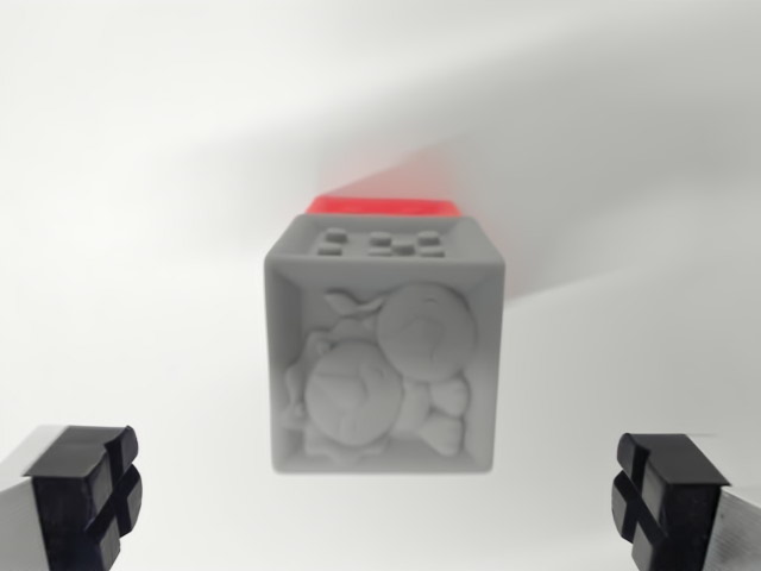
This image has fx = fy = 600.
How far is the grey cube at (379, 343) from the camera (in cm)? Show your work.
Real span ≈ 5.2 cm
Edge pixels: (269, 343), (500, 343)
Span in the image = 500 − 269 = 231 px
Depth = focal length × real span / span in the image = 600 × 5.2 / 231 = 13.5 cm
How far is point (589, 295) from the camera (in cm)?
24.3
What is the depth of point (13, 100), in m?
0.22
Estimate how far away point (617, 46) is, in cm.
21.6
